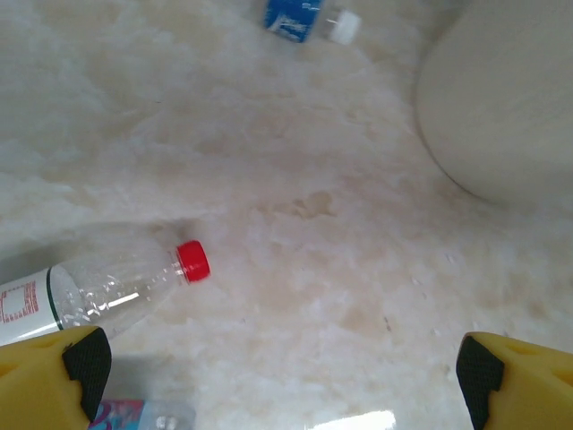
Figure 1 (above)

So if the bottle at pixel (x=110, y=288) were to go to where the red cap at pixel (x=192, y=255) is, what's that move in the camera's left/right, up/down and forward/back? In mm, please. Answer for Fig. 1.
Right 58 mm, up 23 mm, forward 9 mm.
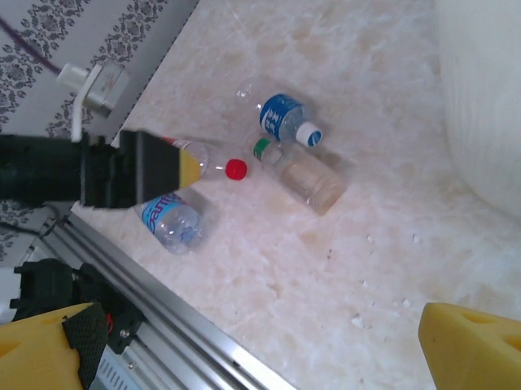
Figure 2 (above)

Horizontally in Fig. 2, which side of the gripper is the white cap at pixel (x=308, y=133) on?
Right.
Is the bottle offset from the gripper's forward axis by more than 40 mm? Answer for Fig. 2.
No.
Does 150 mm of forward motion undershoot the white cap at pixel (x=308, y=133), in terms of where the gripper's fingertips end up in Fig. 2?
Yes.
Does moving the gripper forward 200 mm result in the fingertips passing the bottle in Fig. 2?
No.
